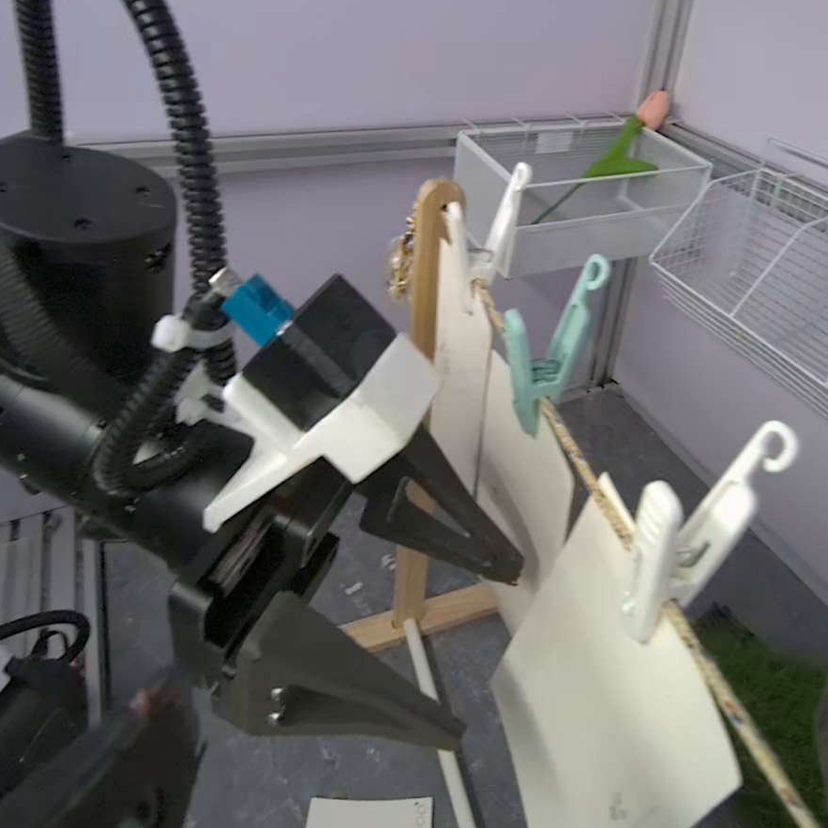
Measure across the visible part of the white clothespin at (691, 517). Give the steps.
True size: about 3.1 cm
Edges: (649, 485), (732, 548)
Size in the image = sqrt((732 - 649)^2 + (548 - 485)^2) = 104 px
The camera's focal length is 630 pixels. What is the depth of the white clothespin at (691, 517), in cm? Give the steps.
Depth = focal length * true size / size in the image = 630 * 3.1 / 104 = 18.8 cm
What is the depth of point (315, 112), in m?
0.65
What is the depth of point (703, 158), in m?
0.74
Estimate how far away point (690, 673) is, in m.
0.18
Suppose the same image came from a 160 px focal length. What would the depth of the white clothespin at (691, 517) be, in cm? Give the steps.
Depth = focal length * true size / size in the image = 160 * 3.1 / 104 = 4.8 cm
